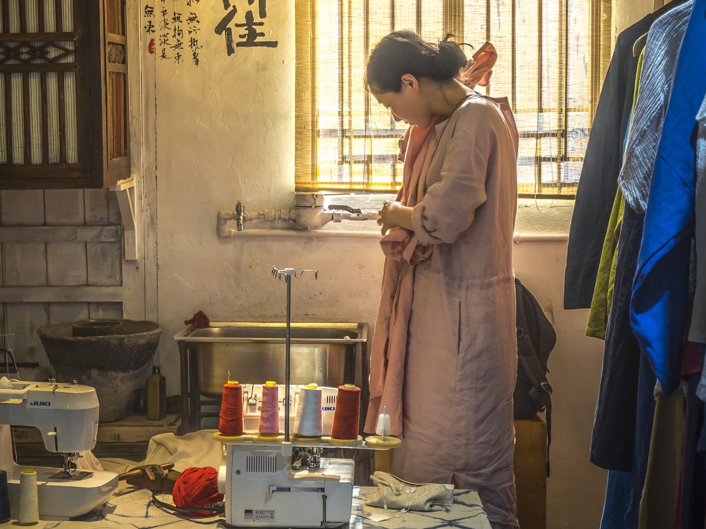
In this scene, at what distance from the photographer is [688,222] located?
5.96 feet

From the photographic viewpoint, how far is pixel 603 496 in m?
4.20

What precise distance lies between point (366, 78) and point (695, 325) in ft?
6.55

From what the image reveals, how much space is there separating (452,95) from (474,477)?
44.9 inches

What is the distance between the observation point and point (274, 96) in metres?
4.12

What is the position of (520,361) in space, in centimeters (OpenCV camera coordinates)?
(60, 35, 379)

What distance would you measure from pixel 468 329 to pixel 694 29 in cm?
144

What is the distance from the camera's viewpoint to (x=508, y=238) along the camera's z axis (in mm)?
3179

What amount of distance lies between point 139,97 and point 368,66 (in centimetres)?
132

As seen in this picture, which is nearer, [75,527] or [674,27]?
[674,27]

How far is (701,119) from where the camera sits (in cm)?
169

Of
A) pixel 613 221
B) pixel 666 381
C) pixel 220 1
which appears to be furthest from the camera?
pixel 220 1

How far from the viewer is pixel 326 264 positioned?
4.16 metres

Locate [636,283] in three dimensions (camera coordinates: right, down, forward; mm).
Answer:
(497, 32, 1846)

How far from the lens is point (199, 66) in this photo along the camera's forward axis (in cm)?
411

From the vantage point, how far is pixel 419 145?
3.27 meters

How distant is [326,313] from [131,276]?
80 cm

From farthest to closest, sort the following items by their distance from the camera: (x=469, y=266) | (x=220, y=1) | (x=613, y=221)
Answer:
1. (x=220, y=1)
2. (x=469, y=266)
3. (x=613, y=221)

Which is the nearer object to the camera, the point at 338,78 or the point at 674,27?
the point at 674,27

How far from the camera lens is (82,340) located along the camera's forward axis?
12.0 ft

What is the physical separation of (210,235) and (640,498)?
2416mm

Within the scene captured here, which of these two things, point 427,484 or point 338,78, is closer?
point 427,484

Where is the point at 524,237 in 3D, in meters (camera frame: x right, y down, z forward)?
(0.67, -0.11, 4.09)
